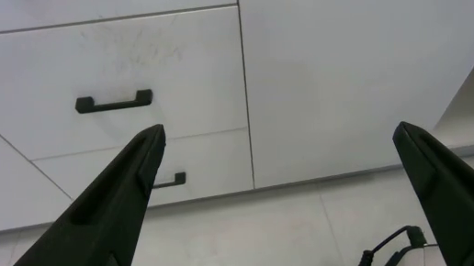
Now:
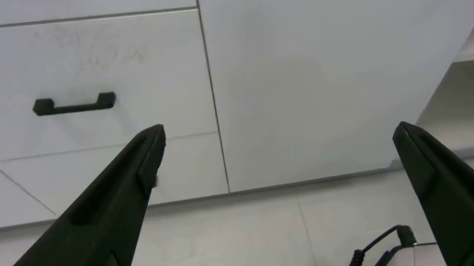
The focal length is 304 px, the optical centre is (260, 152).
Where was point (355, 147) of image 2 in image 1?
[379, 142]
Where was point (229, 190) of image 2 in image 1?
[254, 186]
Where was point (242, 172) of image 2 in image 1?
[268, 168]
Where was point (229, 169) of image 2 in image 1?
[255, 165]
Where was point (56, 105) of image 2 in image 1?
[96, 103]
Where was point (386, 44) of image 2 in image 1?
[416, 38]
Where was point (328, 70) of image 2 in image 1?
[358, 64]
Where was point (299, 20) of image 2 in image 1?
[333, 15]
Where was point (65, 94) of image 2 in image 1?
[105, 92]
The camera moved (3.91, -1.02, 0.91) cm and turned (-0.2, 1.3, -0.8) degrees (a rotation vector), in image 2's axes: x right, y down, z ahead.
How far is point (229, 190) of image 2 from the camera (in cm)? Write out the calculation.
Same point in image 1: (254, 186)
Lens distortion: small
With the camera's turn undone = (254, 186) rotated by (0.2, -1.3, 0.8) degrees = (247, 185)
Disparity in x = 247 − 229 = 18 px
Pixels from centre = 247 − 260 = -13 px
Depth = (focal length × move right − pixels from centre × move ahead) / disparity = (304 × 3.91 − (-13) × 0.91) / 18 = (1188.64 − (-11.83)) / 18 = 1200.47 / 18 = 66.7 cm
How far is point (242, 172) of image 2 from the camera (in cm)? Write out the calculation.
Same point in image 1: (268, 168)
Lens distortion: small
With the camera's turn undone = (268, 168) rotated by (0.2, -1.3, 0.8) degrees = (261, 167)
Disparity in x = 261 − 242 = 19 px
Pixels from centre = 261 − 260 = 1 px
Depth = (focal length × move right − pixels from centre × move ahead) / disparity = (304 × 3.91 − 1 × 0.91) / 19 = (1188.64 − 0.91) / 19 = 1187.73 / 19 = 62.5 cm
